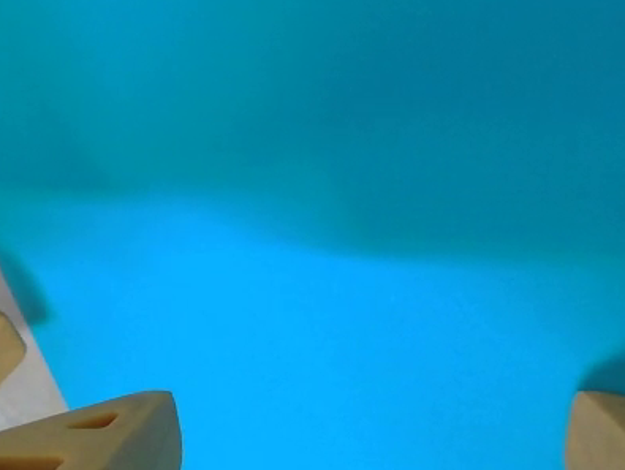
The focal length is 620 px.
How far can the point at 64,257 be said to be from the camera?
17.1cm

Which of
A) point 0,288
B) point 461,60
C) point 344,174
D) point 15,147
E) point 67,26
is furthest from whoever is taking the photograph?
point 0,288

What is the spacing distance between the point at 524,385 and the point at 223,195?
0.207 feet

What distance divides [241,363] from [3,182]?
86 millimetres

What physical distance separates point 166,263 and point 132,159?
25mm

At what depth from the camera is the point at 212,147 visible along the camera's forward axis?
115 millimetres

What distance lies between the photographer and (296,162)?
0.104m

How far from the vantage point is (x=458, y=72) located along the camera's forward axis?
78 mm

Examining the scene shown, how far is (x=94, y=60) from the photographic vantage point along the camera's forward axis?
12.6 centimetres

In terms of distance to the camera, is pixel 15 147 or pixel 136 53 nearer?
pixel 136 53

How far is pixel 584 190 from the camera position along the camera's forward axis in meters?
0.075

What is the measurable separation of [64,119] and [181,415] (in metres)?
0.080

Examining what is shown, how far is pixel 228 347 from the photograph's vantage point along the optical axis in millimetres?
141

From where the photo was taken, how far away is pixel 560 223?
0.258 feet

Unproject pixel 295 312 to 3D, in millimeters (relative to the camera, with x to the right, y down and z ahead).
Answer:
(-3, 15, 122)

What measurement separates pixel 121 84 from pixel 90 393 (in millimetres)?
113

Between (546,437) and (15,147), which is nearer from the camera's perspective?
(546,437)

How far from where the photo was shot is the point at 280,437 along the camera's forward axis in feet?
0.475

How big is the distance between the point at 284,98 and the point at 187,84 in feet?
0.074

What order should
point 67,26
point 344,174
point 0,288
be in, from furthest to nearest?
point 0,288 > point 67,26 > point 344,174

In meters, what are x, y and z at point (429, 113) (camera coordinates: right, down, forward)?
(0.016, -0.017, 0.084)

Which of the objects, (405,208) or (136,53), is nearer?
(405,208)

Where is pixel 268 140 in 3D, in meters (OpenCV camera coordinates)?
(-0.007, -0.016, 0.106)
